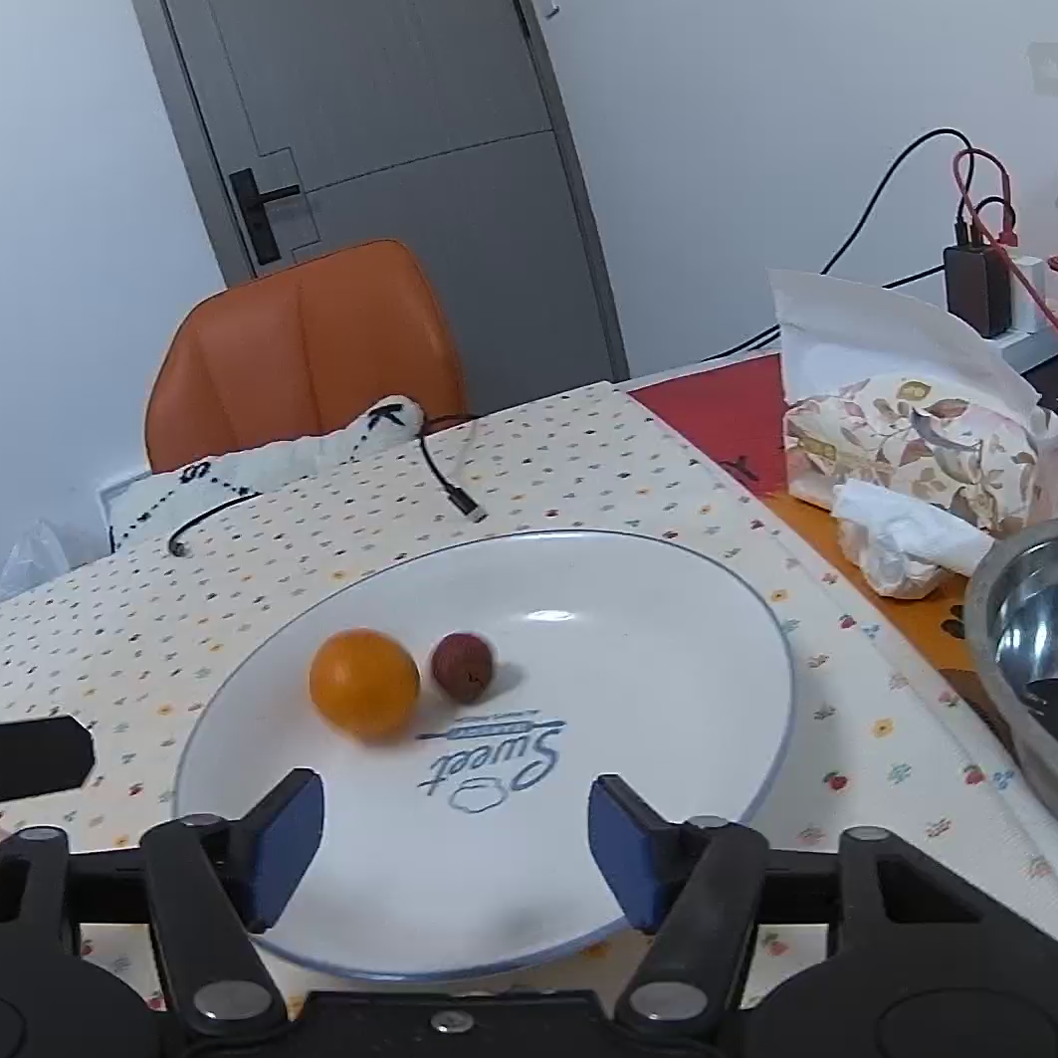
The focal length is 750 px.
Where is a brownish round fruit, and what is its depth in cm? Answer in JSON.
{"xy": [461, 664], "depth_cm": 28.4}
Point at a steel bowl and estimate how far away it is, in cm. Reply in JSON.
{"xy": [1036, 601], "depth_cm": 19.3}
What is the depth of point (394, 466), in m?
0.565
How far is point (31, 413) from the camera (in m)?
1.616
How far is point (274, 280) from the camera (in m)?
0.976
